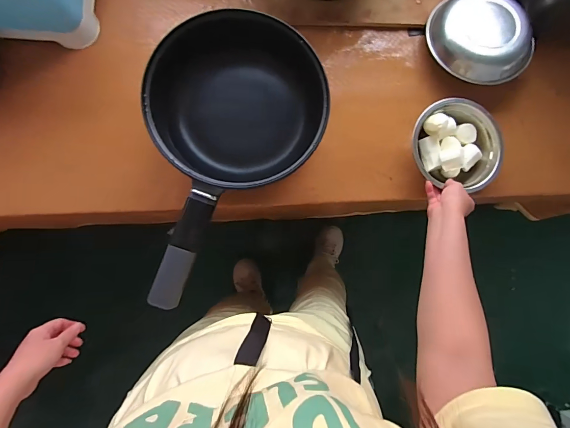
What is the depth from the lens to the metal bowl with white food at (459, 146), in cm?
64.0
